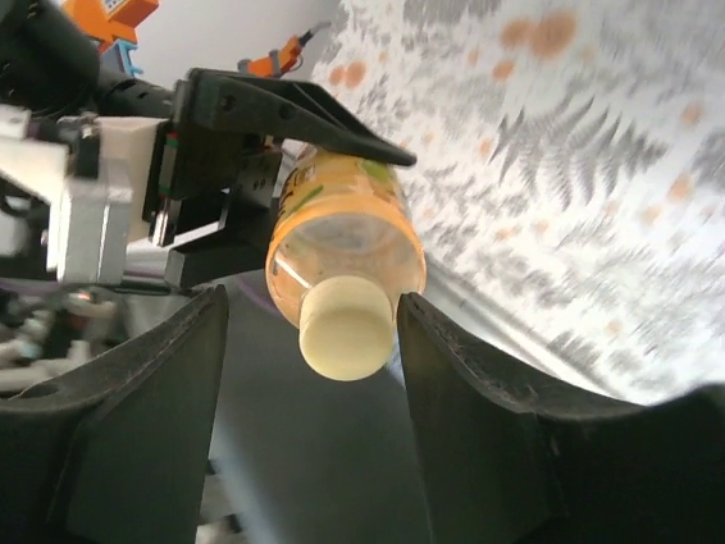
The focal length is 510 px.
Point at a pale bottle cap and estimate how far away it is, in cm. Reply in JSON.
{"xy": [345, 328], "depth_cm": 15.5}
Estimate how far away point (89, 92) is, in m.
0.259
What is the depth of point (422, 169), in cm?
58.9
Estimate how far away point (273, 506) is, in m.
0.716
